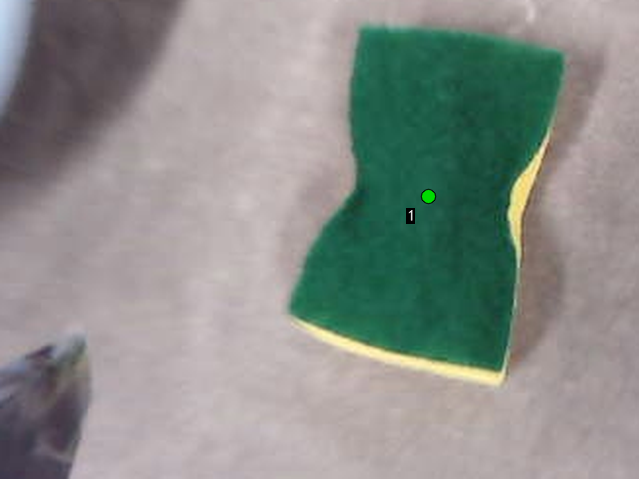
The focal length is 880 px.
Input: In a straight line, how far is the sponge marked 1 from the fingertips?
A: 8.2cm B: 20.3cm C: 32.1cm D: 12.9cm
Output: D
